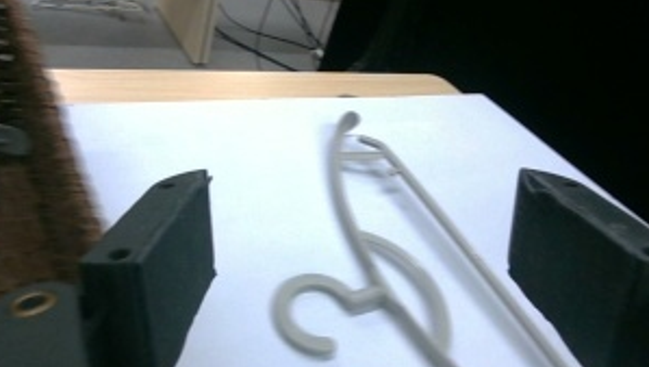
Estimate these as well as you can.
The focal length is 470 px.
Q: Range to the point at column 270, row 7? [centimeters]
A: 200.8 centimeters
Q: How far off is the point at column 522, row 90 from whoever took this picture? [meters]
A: 1.327 meters
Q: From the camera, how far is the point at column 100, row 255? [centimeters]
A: 6.8 centimeters
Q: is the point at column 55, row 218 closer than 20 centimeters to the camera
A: no
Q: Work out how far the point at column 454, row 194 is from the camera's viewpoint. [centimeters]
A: 52.5 centimeters
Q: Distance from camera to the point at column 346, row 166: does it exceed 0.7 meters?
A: no
